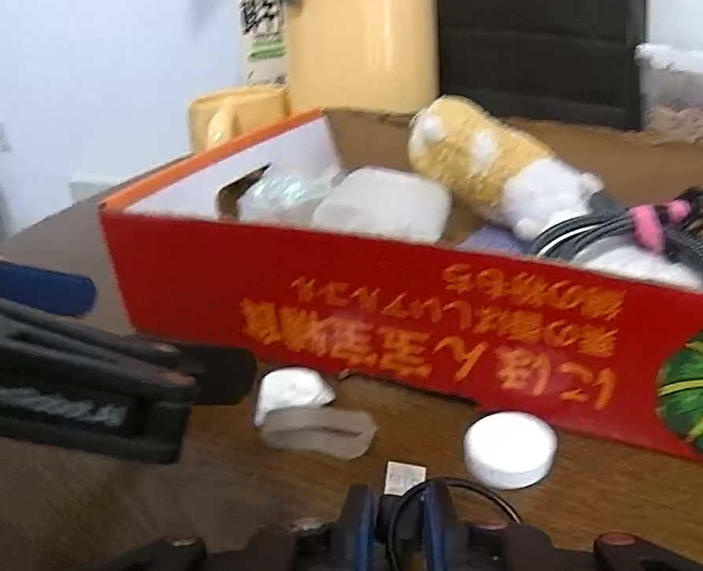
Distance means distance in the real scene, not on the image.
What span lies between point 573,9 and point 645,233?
1.118ft

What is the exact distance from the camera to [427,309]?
20.6cm

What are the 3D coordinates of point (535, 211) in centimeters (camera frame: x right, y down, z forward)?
(10.0, -4.2, 30.9)

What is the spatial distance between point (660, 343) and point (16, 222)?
1863 mm

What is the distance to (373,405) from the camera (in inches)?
9.02

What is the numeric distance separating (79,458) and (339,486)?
11.0 centimetres

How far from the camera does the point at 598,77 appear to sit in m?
0.48

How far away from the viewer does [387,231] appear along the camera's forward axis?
0.962ft

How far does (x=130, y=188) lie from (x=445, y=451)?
20.3 cm

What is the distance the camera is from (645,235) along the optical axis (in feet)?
0.75

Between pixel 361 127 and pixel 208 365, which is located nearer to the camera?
pixel 208 365

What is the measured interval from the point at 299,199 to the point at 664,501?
0.23 meters

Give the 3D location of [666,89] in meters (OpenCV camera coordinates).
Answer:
(0.265, -0.178, 0.435)

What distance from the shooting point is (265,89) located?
0.57 m

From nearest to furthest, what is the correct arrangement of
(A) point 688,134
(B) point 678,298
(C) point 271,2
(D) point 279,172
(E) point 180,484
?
(B) point 678,298
(E) point 180,484
(D) point 279,172
(A) point 688,134
(C) point 271,2

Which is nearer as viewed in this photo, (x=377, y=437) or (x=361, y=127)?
(x=377, y=437)

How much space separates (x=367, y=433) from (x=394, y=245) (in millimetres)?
70

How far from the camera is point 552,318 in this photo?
18.4 centimetres

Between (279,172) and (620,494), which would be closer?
(620,494)

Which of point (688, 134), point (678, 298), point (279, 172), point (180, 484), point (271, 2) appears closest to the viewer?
point (678, 298)

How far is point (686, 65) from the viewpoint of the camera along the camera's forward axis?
1.332ft

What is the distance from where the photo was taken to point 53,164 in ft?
4.38

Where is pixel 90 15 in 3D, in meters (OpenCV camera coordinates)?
(-0.538, -0.567, 1.032)
